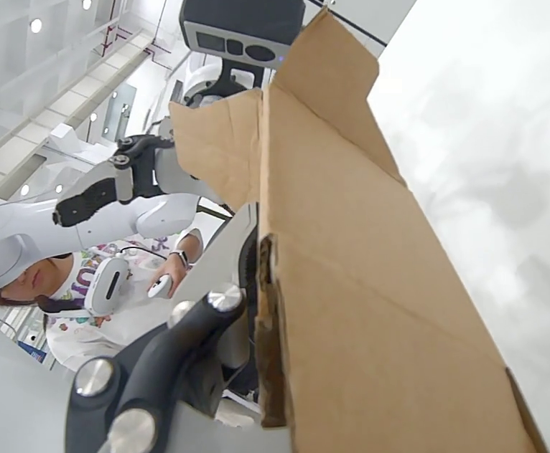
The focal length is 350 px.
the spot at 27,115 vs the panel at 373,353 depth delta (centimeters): 513.6
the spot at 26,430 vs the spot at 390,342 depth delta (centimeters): 31.3
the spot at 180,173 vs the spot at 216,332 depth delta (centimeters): 15.7
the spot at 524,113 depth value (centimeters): 26.1
